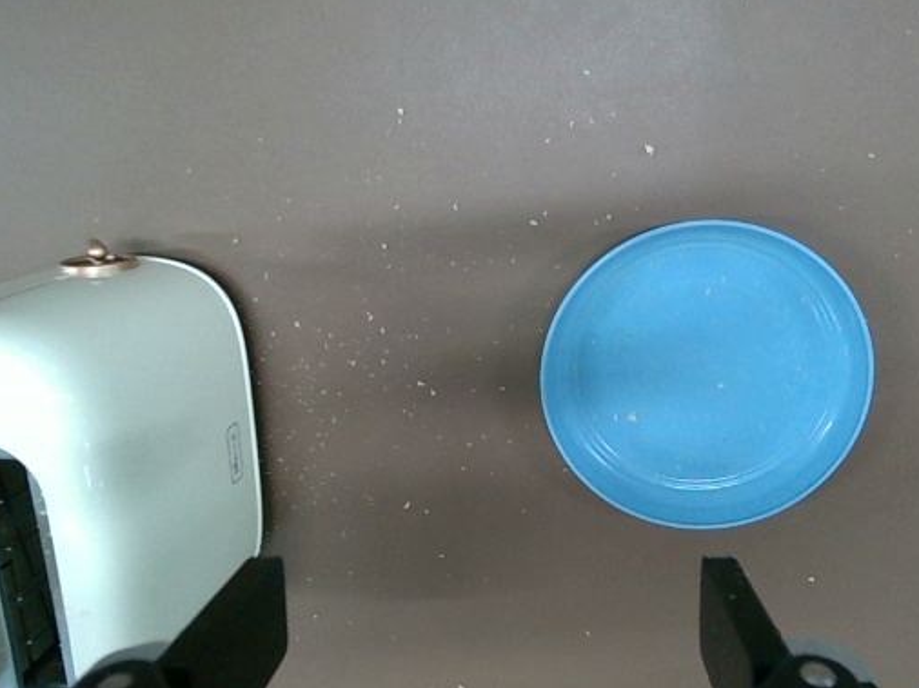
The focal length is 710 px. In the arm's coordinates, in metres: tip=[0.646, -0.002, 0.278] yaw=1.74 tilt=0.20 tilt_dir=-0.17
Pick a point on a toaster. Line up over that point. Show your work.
Toaster: at (108, 511)
Spot straight below the gripper: (553, 280)
Gap right in the image ≈ -0.198 m
Gap up in the image ≈ -0.070 m
Image right, in the arm's axes = (cos(yaw), sin(yaw)) = (cos(1.74), sin(1.74)) = (-0.168, 0.986)
Image up, in the arm's axes = (-sin(yaw), cos(yaw)) = (-0.986, -0.168)
Move = gap right × image right + gap up × image up = -0.198 × (-0.168, 0.986) + (-0.070) × (-0.986, -0.168) = (0.102, -0.183) m
New position = tip + move = (0.646, -0.002) + (0.102, -0.183) = (0.748, -0.185) m
Length of the move = √(0.102² + (-0.183)²) = 0.210 m
Already lined up (within 0.02 m)? 0.210 ≥ 0.02, so no
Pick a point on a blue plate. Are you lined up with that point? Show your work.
Blue plate: at (709, 351)
Spot straight below the gripper: (553, 280)
Gap right in the image ≈ 0.097 m
Gap up in the image ≈ -0.044 m
Image right, in the arm's axes = (cos(yaw), sin(yaw)) = (cos(1.74), sin(1.74)) = (-0.168, 0.986)
Image up, in the arm's axes = (-sin(yaw), cos(yaw)) = (-0.986, -0.168)
Move = gap right × image right + gap up × image up = 0.097 × (-0.168, 0.986) + (-0.044) × (-0.986, -0.168) = (0.027, 0.103) m
New position = tip + move = (0.646, -0.002) + (0.027, 0.103) = (0.673, 0.101) m
Length of the move = √(0.027² + 0.103²) = 0.106 m
Lined up (within 0.02 m)? 0.106 ≥ 0.02, so no
